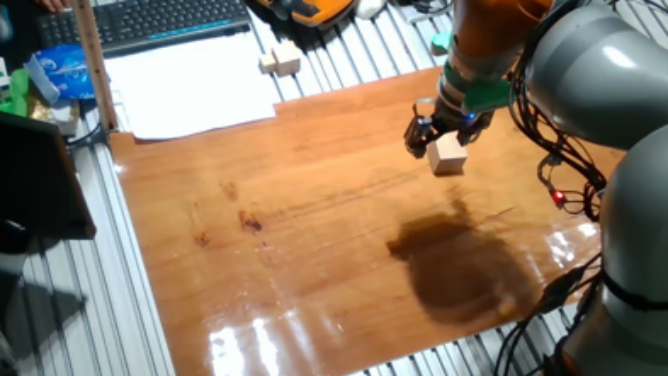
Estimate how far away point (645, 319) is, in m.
0.823
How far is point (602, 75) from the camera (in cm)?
82.3
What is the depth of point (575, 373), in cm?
92.8
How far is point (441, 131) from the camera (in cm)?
125.5
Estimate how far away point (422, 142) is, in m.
1.277
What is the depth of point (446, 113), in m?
1.208
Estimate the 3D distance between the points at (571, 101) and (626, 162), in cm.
13.1
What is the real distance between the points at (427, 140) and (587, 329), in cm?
46.8
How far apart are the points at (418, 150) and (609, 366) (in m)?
0.539
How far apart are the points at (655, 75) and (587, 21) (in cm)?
10.4
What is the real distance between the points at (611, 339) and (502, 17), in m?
0.414
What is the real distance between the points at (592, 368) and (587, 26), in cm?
39.2
